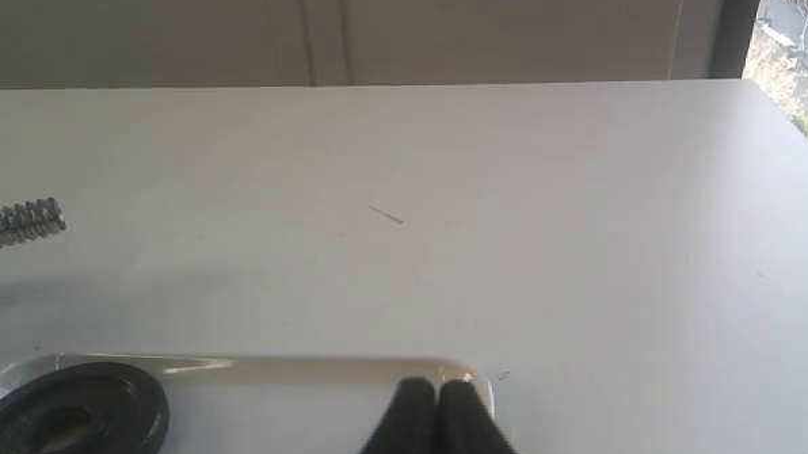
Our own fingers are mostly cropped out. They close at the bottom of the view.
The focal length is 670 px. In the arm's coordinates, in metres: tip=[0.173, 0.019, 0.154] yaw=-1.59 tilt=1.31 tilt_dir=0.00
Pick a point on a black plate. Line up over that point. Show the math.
Black plate: pixel (68, 442)
Spot straight below the gripper: below the picture
Offset right in the picture ≈ -0.192 m
Offset up in the picture ≈ 0.140 m
Picture right, in the arm's axes = (cos(yaw), sin(yaw)) = (cos(-1.59), sin(-1.59)) = (-0.019, -1.000)
Picture up, in the arm's axes = (-sin(yaw), cos(yaw)) = (1.000, -0.019)
Move = offset right * picture right + offset up * picture up = -0.192 * (-0.019, -1.000) + 0.140 * (1.000, -0.019) = (0.144, 0.189) m
New position = tip + move = (0.173, 0.019) + (0.144, 0.189) = (0.317, 0.208) m
Distance to move = sqrt(0.144^2 + 0.189^2) = 0.238 m
Lined up already (within 0.02 m)? 0.238 >= 0.02, so no
